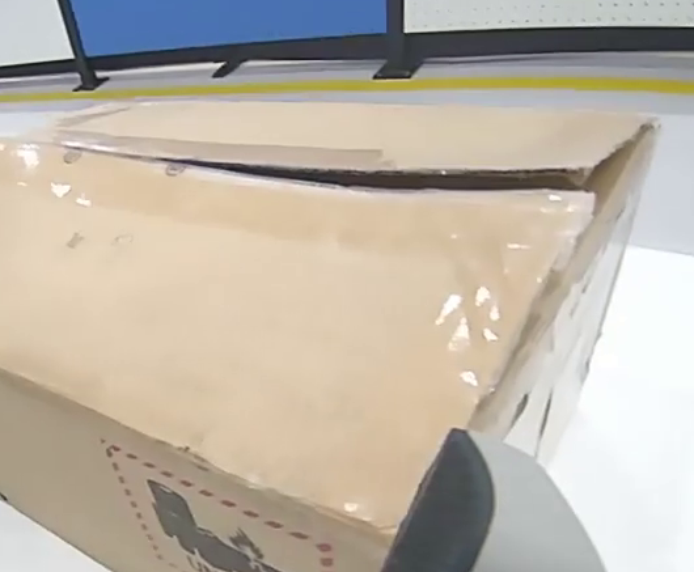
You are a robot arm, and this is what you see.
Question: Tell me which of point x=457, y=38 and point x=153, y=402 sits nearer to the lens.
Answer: Point x=153, y=402 is closer.

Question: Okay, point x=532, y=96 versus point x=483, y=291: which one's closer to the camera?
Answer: Point x=483, y=291 is closer.

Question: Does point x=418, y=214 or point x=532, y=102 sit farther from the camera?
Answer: Point x=532, y=102 is further.

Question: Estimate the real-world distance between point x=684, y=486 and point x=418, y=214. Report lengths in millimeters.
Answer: Straight line: 241 mm.

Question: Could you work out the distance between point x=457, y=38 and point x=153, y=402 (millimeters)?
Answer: Roughly 2547 mm in a straight line.

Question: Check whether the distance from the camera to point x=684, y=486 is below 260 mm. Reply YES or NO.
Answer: NO.

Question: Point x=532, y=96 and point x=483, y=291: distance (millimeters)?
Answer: Best guess: 2210 mm.

